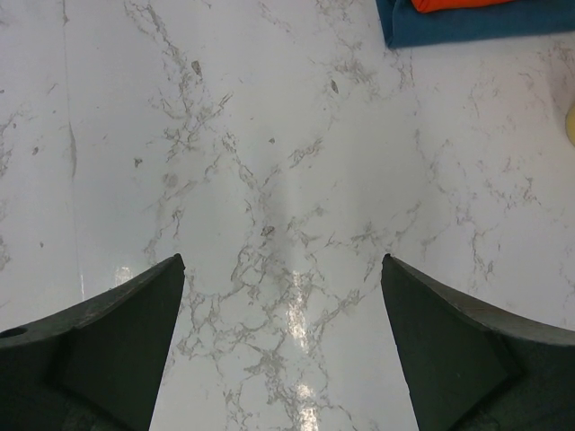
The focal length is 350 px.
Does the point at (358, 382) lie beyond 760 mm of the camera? nope
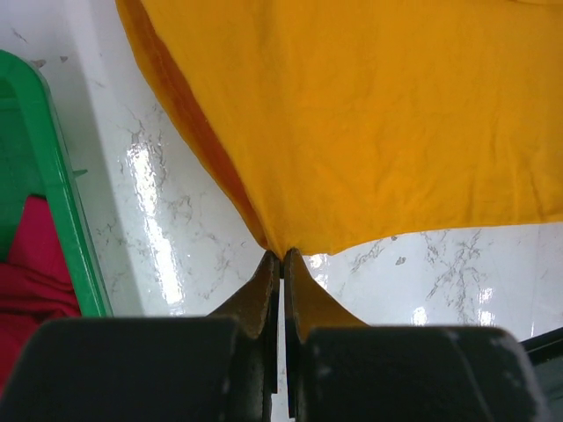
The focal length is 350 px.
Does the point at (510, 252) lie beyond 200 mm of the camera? yep
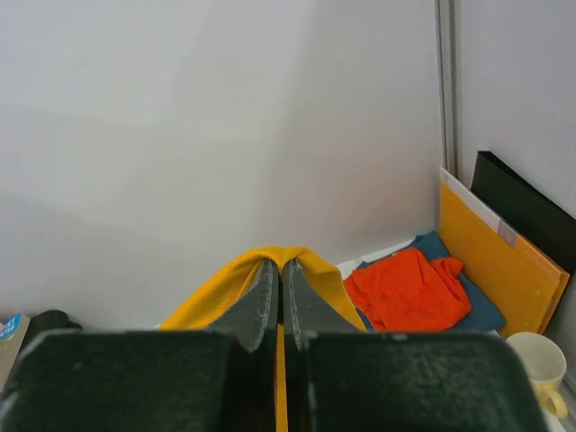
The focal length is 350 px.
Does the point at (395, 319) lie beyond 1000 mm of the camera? nope
